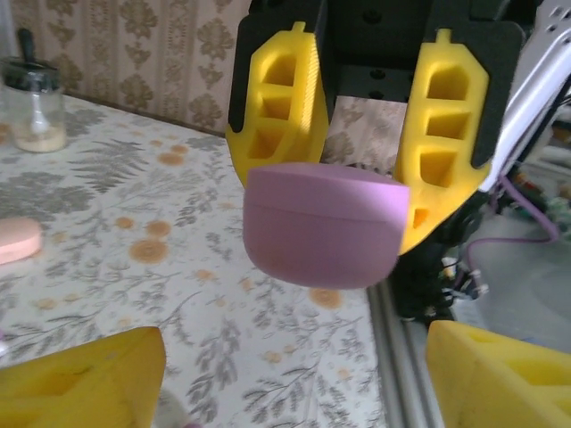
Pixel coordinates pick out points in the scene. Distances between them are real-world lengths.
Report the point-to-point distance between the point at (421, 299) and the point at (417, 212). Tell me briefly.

Best guess: 35.3 centimetres.

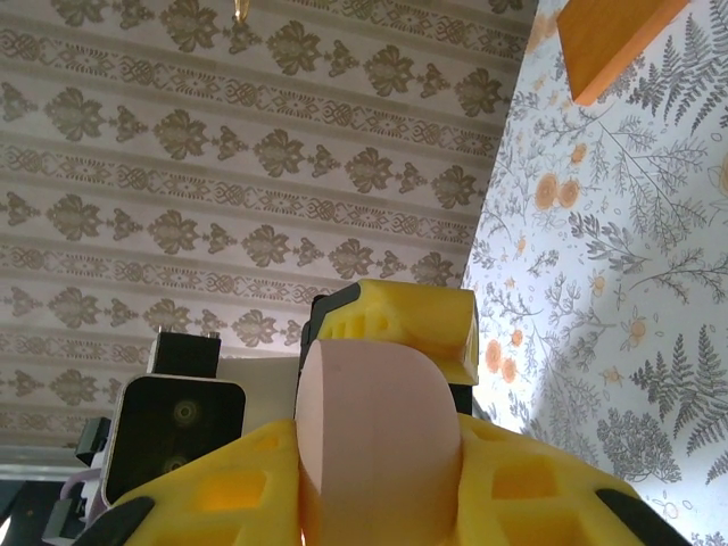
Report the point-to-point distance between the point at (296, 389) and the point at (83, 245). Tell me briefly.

Best guess: 60.8 centimetres.

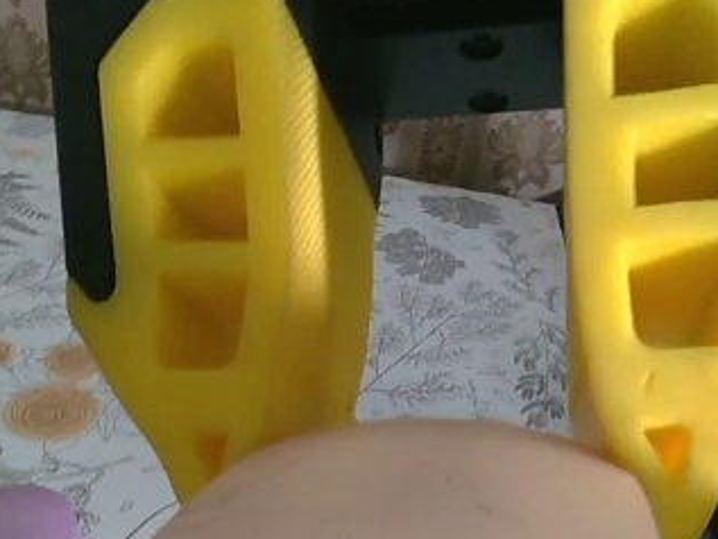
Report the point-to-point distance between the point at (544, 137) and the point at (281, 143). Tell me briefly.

Best guess: 65.2 centimetres.

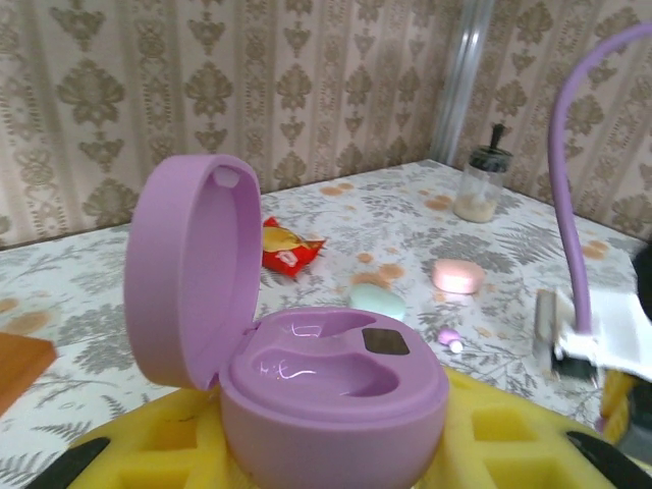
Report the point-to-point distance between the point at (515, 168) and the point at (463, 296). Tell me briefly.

Best guess: 49.6 centimetres.

